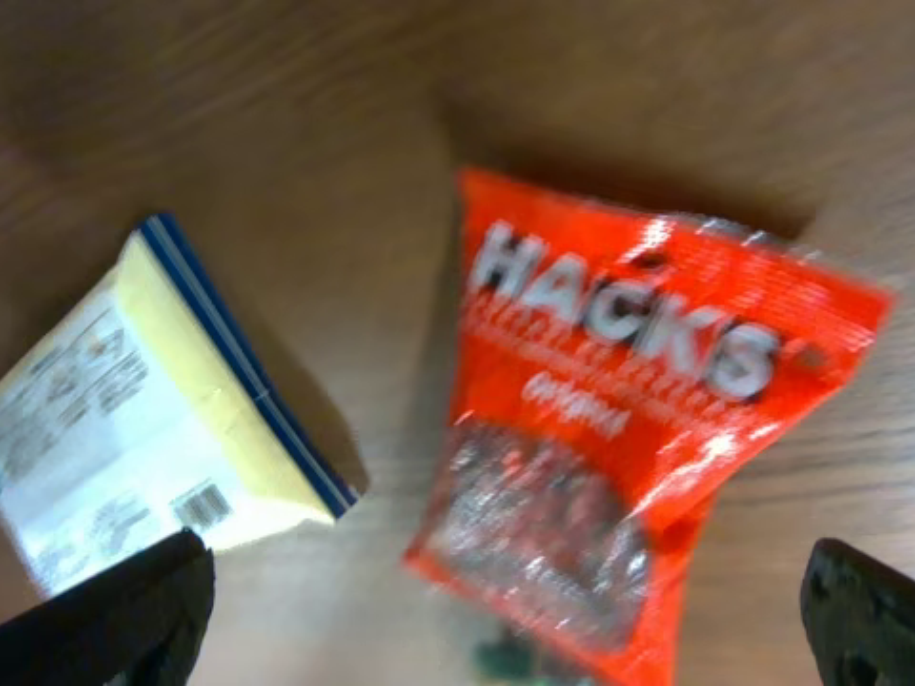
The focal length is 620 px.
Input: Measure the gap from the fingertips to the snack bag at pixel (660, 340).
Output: 0.089 metres.
